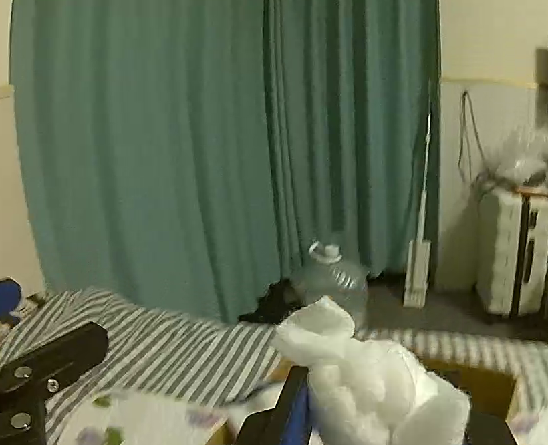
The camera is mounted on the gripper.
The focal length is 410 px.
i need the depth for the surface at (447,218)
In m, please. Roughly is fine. 2.0
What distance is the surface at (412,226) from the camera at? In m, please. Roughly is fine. 2.1
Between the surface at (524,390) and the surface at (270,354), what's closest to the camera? surface at (524,390)
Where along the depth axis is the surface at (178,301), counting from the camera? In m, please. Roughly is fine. 1.5
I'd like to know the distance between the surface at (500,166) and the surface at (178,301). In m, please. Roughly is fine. 1.5
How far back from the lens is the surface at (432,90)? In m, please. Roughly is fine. 1.9
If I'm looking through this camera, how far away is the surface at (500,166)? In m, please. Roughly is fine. 1.7
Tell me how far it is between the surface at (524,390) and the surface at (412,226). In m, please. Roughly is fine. 1.8
